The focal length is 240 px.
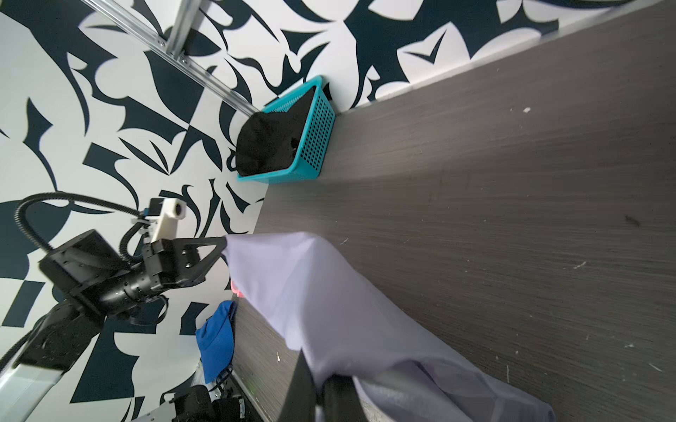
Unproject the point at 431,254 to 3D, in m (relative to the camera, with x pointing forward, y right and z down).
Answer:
(0.369, 0.169, 0.061)

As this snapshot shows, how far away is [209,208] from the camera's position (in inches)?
31.14

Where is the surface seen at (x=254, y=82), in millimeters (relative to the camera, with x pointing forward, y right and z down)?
(722, -210, -373)

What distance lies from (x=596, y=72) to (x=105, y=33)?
0.992 metres

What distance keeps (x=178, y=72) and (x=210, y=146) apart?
0.214 m

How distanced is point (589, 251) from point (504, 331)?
0.390ft

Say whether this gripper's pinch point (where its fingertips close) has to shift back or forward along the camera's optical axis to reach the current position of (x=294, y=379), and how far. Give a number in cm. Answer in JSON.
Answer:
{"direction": "back", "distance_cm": 2.4}

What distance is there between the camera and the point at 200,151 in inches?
30.14

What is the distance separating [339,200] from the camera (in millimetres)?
558

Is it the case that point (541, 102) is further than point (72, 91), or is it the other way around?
point (72, 91)

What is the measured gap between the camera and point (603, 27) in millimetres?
311

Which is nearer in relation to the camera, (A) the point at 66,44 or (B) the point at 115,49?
(A) the point at 66,44

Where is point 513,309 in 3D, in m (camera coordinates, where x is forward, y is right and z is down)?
(0.281, 0.226, 0.107)

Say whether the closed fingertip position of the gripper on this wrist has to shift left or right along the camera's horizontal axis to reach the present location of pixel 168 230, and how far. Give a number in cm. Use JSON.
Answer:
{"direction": "left", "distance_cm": 25.7}

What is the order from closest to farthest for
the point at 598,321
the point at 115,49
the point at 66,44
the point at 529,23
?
the point at 598,321
the point at 529,23
the point at 66,44
the point at 115,49

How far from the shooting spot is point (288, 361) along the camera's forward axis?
508 millimetres

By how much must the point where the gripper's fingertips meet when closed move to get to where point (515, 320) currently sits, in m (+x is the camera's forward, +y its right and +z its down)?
(0.182, 0.226, 0.067)

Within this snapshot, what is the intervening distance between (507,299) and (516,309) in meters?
0.012

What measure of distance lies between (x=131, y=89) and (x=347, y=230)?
2.257 ft

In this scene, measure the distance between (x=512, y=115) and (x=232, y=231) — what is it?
80.5 cm

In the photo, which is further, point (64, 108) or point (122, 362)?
point (122, 362)

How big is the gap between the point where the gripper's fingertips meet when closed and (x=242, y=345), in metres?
0.662

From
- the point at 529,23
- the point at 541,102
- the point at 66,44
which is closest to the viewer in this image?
the point at 541,102

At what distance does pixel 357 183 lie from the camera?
537 millimetres

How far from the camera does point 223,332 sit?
688 millimetres

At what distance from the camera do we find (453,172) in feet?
1.271

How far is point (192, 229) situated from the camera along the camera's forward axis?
0.759 metres
